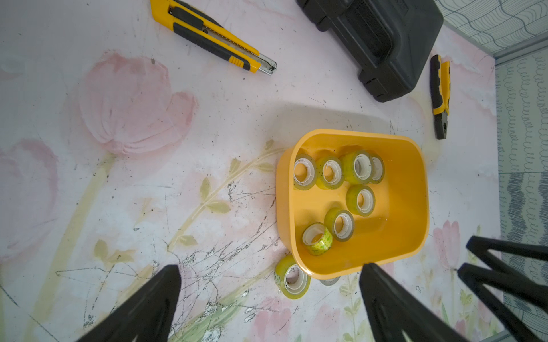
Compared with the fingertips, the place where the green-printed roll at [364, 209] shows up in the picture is higher.
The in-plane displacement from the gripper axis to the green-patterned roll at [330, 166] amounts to 92 millimetres right and 46 millimetres down.
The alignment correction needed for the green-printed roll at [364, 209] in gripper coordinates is 150 millimetres right and 109 millimetres down.
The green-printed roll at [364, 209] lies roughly 262 millimetres from the fingertips.
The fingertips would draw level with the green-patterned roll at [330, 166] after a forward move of 203 millimetres.
